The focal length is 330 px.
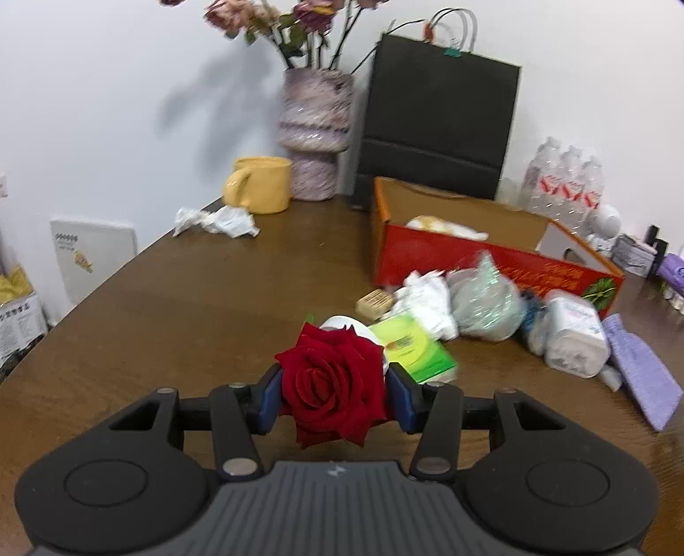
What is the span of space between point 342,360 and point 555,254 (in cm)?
51.9

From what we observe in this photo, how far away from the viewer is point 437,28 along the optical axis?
19.88 inches

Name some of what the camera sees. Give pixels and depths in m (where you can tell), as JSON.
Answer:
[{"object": "red rose", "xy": [333, 386], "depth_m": 0.121}, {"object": "clear plastic bag", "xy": [485, 302]}, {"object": "wrapped white roll", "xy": [576, 333], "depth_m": 0.238}, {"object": "brown desk", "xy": [185, 311], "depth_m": 0.265}, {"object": "green tissue pack", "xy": [412, 347], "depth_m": 0.222}, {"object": "red cardboard box", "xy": [442, 252], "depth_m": 0.312}]

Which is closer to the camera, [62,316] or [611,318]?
[611,318]

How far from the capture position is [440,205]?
0.518 meters

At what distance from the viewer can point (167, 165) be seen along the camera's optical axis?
69.3 cm

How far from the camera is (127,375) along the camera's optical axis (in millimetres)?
191

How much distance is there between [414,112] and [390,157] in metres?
0.092

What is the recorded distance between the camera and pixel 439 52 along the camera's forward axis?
454mm

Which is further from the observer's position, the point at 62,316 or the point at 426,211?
the point at 62,316

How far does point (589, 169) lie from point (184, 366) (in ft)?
2.685

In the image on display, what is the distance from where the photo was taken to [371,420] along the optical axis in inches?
4.50

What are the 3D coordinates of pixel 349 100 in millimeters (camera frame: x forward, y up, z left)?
(526, 316, -14)

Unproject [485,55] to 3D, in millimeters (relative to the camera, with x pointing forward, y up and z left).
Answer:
(516, 460, -294)

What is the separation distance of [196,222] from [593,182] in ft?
2.569

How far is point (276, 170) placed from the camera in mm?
478

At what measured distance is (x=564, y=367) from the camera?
24.7 cm

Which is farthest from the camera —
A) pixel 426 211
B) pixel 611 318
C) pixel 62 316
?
pixel 62 316
